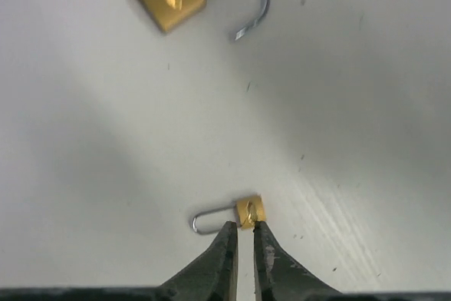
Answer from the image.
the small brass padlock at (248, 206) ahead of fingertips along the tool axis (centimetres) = 11.4
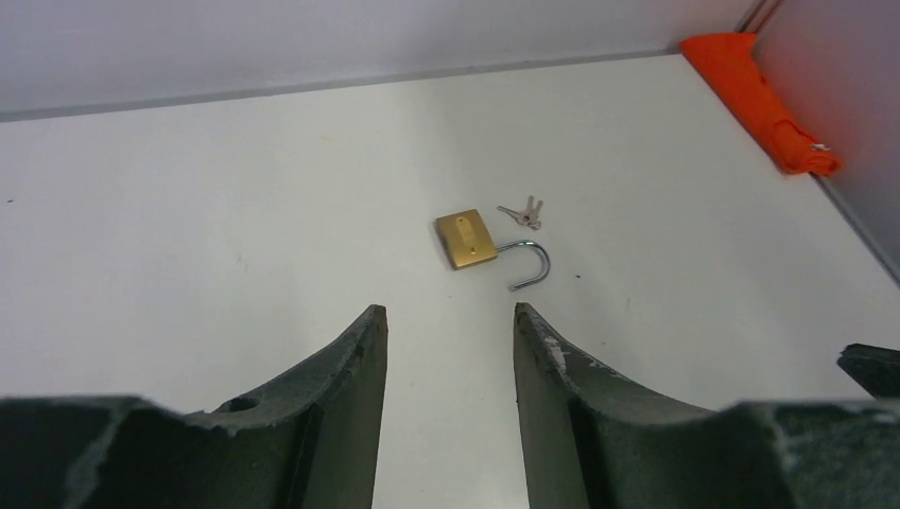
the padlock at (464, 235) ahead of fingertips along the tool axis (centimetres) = 27.0
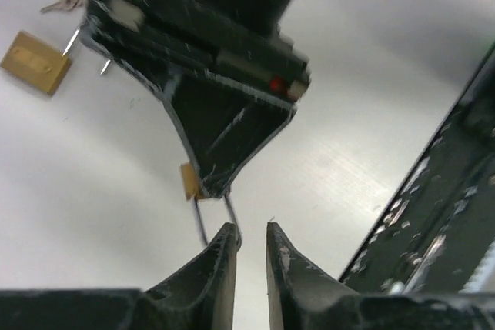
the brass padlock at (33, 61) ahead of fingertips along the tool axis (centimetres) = 26.7
